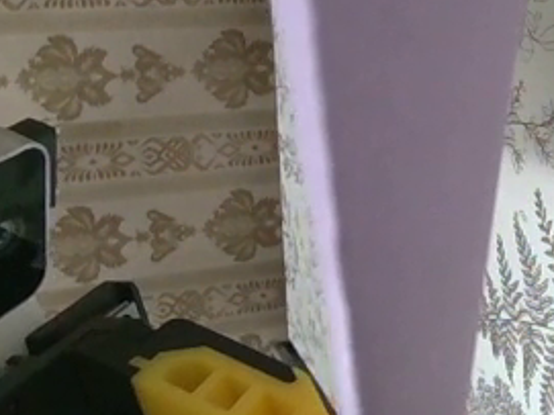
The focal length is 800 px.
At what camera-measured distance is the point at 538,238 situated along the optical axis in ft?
0.939

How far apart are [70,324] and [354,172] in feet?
0.636

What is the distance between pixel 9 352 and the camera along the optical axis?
21.3 cm

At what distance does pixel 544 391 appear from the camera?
0.295 metres

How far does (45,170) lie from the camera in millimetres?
188

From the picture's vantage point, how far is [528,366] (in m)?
0.305

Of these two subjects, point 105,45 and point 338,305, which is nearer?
point 338,305

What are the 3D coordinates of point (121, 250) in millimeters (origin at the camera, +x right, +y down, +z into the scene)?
(-131, 36, 720)

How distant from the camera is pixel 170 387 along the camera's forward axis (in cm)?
19.7

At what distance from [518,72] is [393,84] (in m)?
0.259

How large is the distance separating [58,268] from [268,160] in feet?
0.656

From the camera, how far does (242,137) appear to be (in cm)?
71.6

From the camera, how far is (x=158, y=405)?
0.195 metres

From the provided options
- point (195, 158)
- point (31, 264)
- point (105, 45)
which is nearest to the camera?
point (31, 264)

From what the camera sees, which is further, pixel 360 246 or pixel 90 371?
pixel 90 371

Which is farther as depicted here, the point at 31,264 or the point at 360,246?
the point at 31,264

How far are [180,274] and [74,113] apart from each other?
169mm

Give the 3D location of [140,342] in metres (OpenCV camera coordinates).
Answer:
(-0.034, 0.034, 0.211)

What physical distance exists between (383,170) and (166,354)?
0.557ft

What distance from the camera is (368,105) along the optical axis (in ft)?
0.139

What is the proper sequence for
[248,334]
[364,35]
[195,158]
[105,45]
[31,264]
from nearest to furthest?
[364,35] < [31,264] < [105,45] < [195,158] < [248,334]

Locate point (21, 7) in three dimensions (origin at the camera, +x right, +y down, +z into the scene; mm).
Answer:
(-195, -155, 647)

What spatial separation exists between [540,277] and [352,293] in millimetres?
260
